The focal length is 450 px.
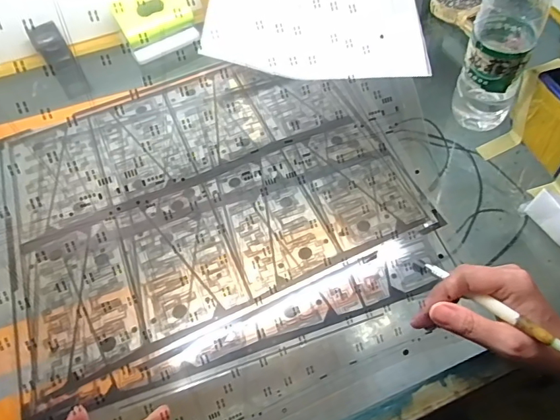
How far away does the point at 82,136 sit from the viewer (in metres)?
0.572

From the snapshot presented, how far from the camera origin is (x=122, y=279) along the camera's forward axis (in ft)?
1.481

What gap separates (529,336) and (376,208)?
7.65 inches

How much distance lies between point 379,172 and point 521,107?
0.172 meters

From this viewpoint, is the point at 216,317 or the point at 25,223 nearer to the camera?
the point at 216,317

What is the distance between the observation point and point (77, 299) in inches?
17.53

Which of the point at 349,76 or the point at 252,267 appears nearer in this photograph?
the point at 252,267

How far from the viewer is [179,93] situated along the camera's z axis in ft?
1.973

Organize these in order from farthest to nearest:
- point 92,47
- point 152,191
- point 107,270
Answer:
point 92,47 → point 152,191 → point 107,270

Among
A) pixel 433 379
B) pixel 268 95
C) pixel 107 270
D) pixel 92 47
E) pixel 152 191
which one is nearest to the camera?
pixel 433 379

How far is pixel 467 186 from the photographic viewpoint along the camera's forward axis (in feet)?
2.191

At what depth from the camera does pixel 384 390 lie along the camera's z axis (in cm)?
53.4

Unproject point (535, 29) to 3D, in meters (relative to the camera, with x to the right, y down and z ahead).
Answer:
(0.258, -0.182, 0.422)

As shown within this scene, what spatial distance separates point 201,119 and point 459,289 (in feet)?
1.233

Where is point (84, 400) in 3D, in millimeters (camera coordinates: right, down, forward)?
(-160, 157, 388)

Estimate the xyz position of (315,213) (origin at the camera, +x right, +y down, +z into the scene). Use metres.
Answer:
(0.039, 0.003, 0.466)

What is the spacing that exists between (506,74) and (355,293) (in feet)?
0.874

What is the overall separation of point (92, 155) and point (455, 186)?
509 mm

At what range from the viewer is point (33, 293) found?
45.3cm

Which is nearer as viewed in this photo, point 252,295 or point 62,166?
point 252,295

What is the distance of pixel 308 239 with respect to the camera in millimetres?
449

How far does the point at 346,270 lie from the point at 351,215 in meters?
0.064

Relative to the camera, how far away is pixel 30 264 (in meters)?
0.473
